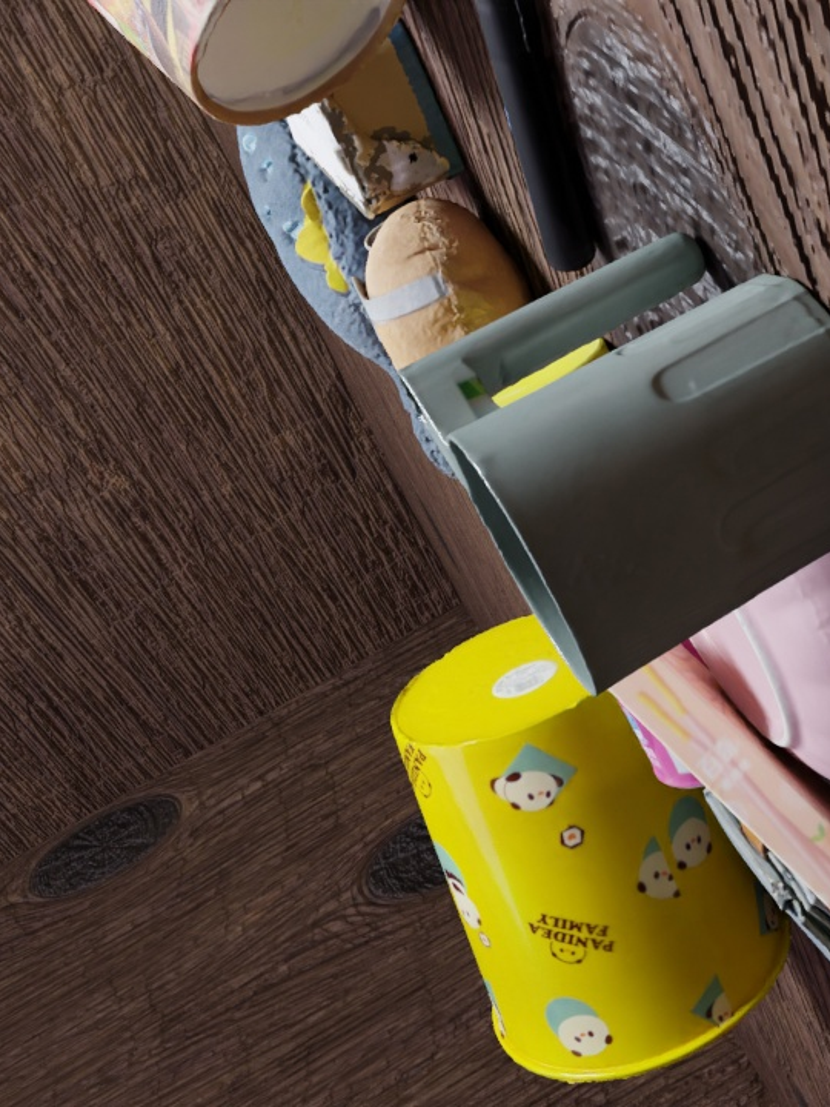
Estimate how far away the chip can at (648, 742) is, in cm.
66.0
